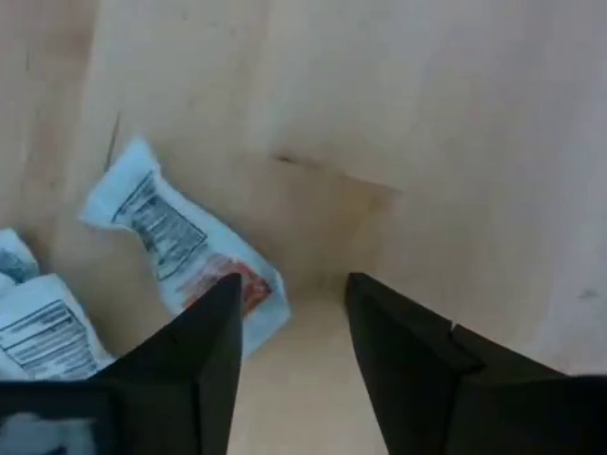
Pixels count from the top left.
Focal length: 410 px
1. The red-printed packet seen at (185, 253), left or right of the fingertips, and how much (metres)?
0.033 metres to the left
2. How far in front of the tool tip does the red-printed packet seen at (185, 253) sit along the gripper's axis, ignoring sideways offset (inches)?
0.3 inches
